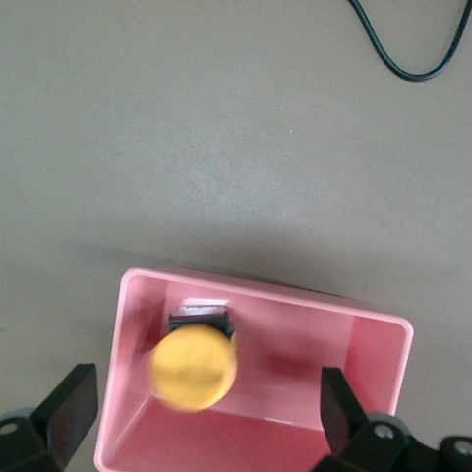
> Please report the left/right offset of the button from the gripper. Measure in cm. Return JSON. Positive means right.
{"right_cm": -1.0}
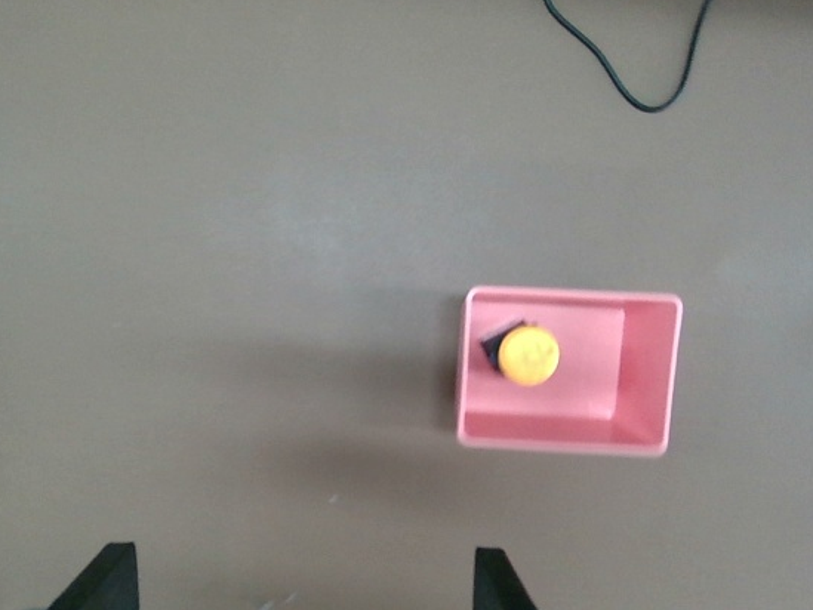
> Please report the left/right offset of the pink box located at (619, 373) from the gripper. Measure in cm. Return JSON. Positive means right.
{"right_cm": 23.0}
